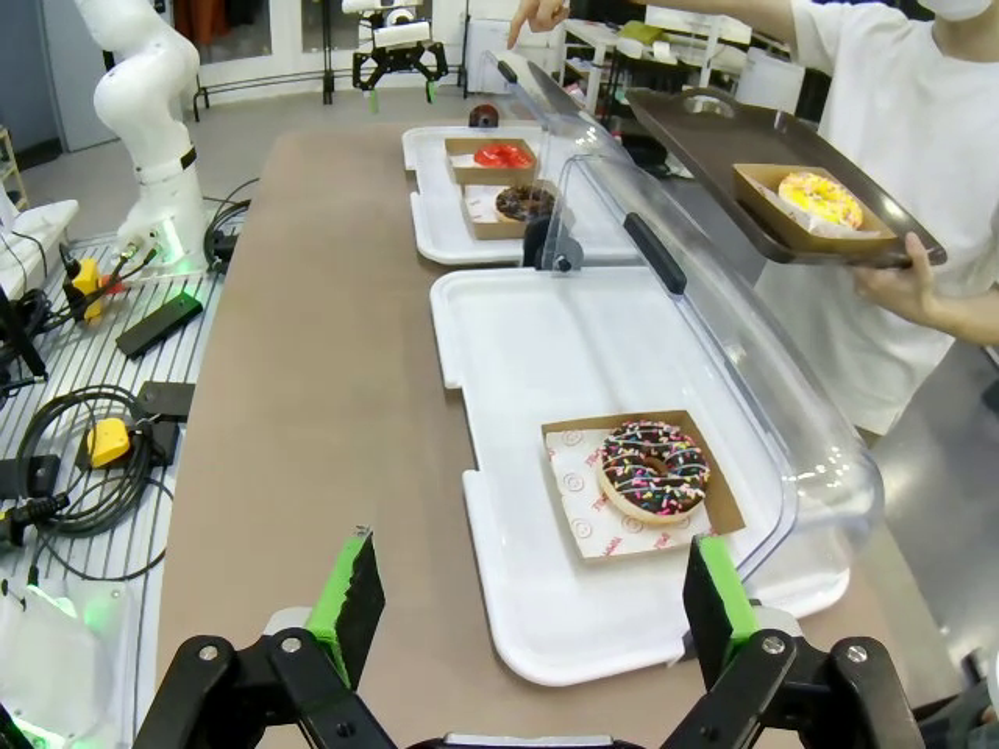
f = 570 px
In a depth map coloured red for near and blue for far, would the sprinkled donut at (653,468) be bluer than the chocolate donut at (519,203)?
no
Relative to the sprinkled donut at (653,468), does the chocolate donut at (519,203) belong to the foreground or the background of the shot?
the background
